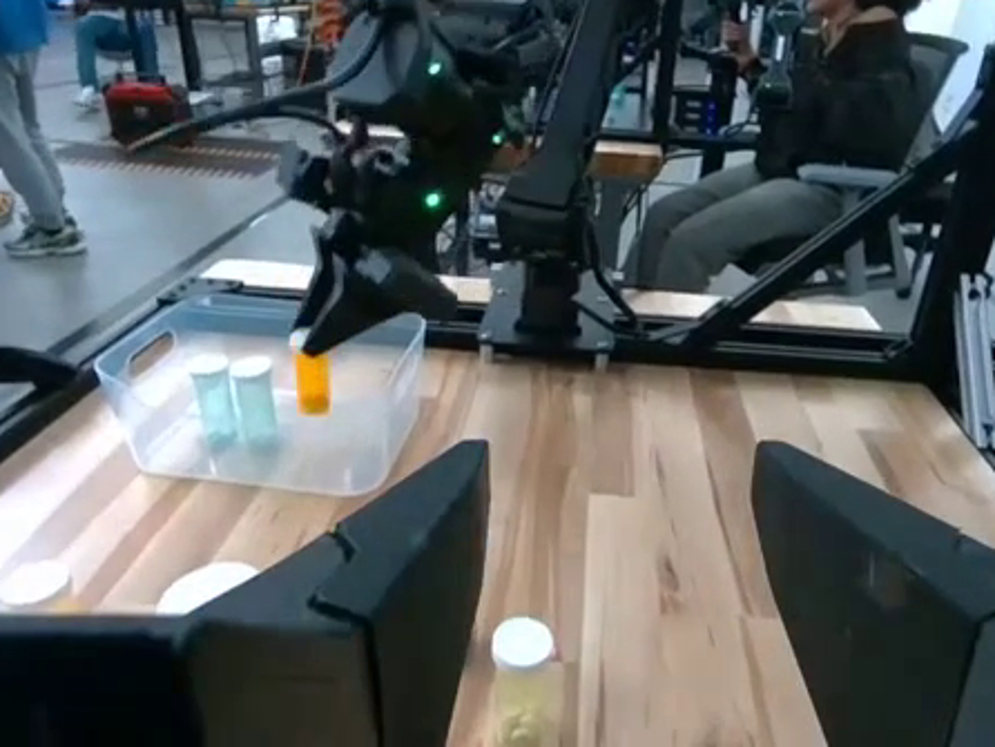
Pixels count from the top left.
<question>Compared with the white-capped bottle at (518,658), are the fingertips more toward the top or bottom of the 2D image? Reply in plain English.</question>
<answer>The fingertips are closer to the top edge than the white-capped bottle at (518,658).</answer>
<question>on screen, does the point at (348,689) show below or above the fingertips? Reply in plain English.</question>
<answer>In the picture, the point at (348,689) is below the fingertips.</answer>
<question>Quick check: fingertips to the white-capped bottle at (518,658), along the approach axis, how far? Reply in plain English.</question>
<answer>15.0 centimeters in the pointing direction.</answer>
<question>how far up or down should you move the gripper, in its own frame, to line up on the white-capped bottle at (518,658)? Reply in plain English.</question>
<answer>The gripper should go 17.5 centimeters down.</answer>
